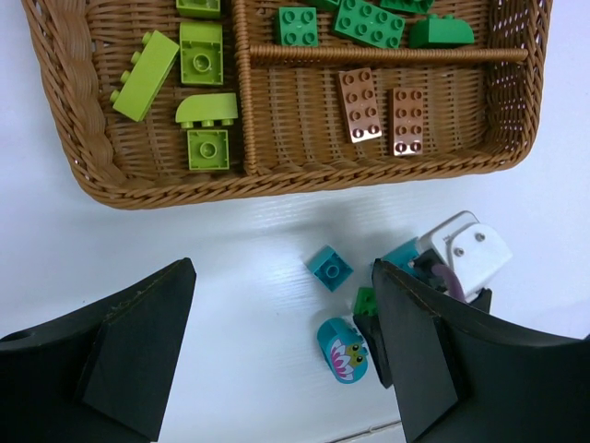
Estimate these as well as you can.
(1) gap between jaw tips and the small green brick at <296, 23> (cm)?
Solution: 22.7 cm away.
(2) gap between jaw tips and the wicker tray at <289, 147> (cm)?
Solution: 20.3 cm away.
